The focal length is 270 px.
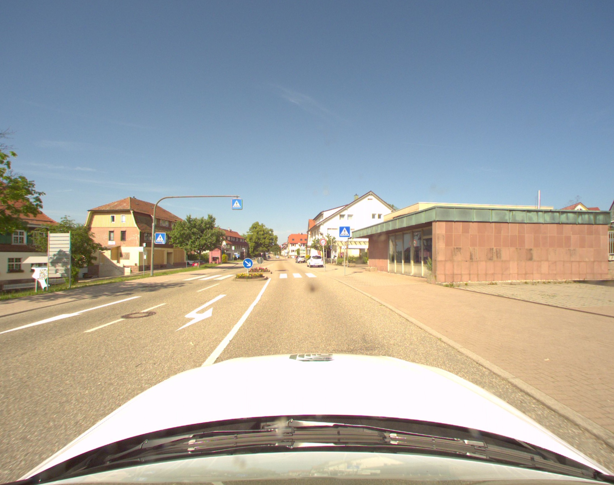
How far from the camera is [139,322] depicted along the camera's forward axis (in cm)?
609

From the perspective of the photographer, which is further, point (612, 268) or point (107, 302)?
point (612, 268)

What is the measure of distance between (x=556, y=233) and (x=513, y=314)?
394 inches

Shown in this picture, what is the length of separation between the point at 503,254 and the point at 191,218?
89.5ft

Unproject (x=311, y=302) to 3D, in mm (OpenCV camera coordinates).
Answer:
(154, 1887, 8374)

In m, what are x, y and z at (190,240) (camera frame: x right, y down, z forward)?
(-12.46, -0.18, 28.48)

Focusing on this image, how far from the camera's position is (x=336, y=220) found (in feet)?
156

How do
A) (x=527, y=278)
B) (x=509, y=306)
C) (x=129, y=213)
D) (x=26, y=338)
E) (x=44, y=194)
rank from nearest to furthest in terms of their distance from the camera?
(x=26, y=338), (x=509, y=306), (x=44, y=194), (x=527, y=278), (x=129, y=213)

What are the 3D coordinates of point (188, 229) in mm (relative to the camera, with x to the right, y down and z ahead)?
(-12901, -1395, 29081)

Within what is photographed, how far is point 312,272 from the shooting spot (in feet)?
73.2

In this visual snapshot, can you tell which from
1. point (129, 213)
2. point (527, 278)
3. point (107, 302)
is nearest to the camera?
point (107, 302)

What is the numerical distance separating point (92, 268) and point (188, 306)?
53771 millimetres

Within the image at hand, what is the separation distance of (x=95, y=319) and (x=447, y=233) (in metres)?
13.0

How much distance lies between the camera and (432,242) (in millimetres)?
12188

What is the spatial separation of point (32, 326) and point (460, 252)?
1463cm

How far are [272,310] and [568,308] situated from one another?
7.50m

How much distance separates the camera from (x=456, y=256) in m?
12.1

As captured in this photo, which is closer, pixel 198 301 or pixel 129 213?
pixel 198 301

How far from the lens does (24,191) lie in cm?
844

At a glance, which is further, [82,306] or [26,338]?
[82,306]

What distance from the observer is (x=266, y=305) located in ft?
26.1

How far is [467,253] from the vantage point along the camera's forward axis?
1212 cm

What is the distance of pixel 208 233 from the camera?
30.1 metres
